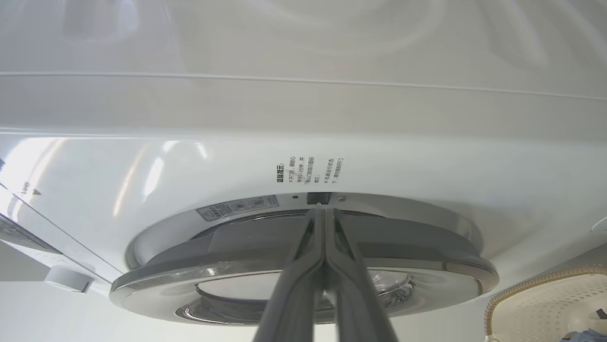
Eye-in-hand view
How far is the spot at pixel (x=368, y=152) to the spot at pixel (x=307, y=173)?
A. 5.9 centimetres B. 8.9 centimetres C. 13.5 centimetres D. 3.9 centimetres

D

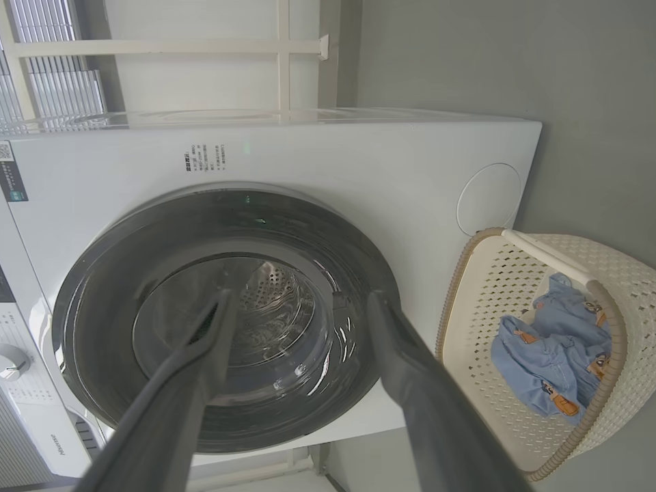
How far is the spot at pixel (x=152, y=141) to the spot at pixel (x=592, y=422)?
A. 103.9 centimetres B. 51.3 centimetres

B

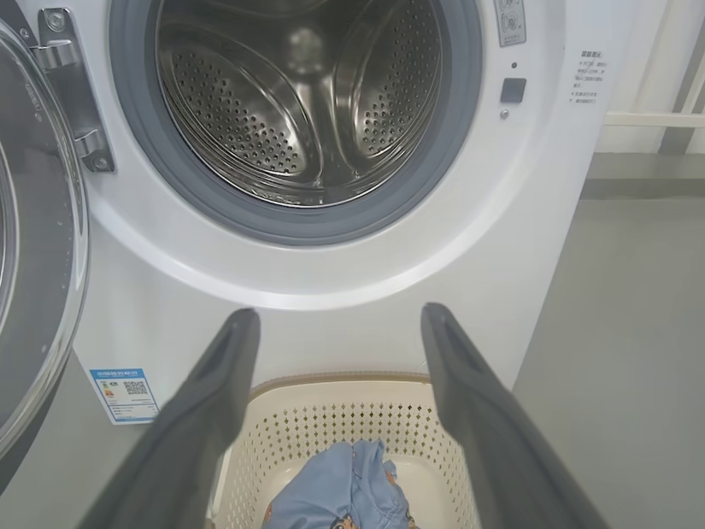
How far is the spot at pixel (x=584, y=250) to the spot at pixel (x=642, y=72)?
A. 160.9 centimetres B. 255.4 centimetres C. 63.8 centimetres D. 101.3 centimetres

C

